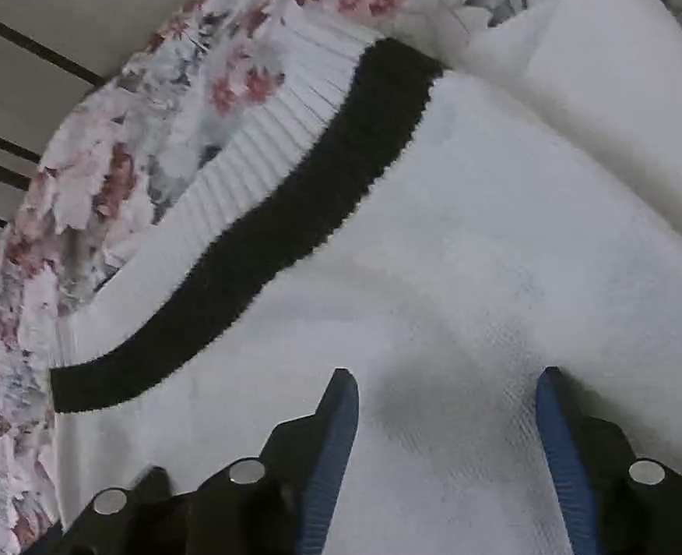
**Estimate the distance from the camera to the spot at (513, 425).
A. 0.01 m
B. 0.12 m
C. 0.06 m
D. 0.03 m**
B.

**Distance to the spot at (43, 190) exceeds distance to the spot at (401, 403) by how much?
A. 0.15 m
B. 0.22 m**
B.

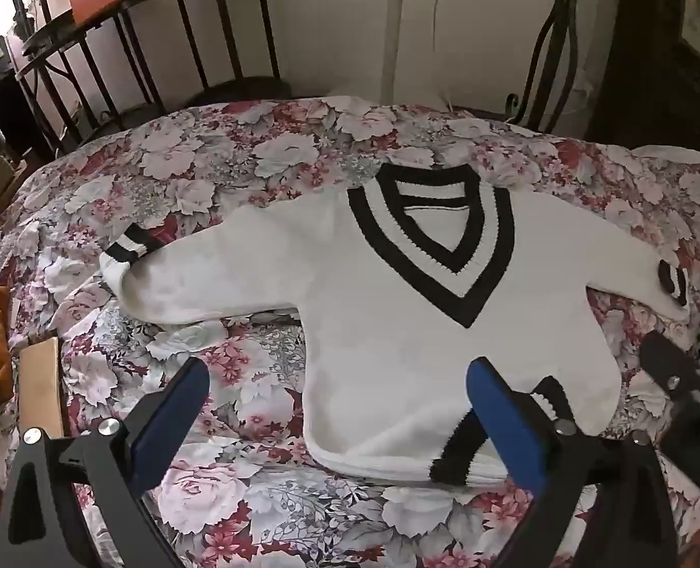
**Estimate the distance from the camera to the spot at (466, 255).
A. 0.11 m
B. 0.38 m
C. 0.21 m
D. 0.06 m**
B.

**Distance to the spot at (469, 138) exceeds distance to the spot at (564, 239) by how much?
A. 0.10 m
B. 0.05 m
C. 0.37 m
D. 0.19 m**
A.

